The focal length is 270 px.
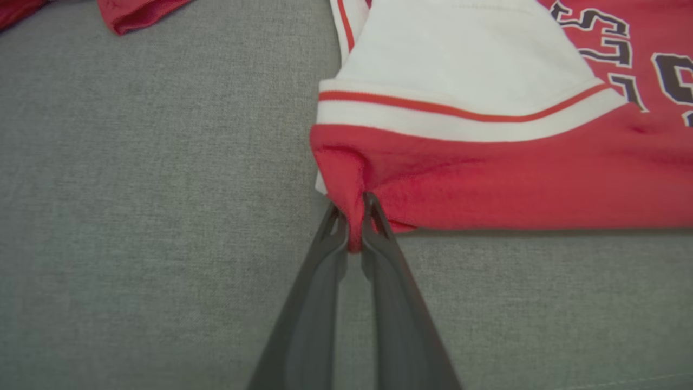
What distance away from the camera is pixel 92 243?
0.384ft

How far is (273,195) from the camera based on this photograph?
0.413ft

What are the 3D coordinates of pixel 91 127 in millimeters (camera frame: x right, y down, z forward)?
(-131, -31, 131)

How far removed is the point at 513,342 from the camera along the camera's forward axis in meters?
0.12

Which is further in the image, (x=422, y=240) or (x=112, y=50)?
(x=112, y=50)

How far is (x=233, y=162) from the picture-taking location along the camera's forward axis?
129 mm

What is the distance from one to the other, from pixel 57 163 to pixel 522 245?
23.4 centimetres

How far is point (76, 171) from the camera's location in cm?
12.5

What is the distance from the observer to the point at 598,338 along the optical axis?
0.404 feet

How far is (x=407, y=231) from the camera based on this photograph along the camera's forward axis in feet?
0.41

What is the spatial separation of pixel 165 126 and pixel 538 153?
18.4 cm

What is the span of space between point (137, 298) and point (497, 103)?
0.20m

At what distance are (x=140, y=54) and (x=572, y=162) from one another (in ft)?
0.78

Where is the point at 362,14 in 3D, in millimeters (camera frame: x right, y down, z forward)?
(10, -102, 154)

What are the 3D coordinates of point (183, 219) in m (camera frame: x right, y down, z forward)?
(-0.075, 0.015, 0.121)

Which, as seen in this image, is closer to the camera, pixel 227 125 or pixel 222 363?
pixel 222 363

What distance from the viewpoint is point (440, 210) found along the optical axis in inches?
4.84

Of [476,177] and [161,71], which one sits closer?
[476,177]

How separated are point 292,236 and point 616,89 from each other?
203mm

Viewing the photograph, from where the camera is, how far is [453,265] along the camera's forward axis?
124mm

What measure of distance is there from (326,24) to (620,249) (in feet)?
0.66
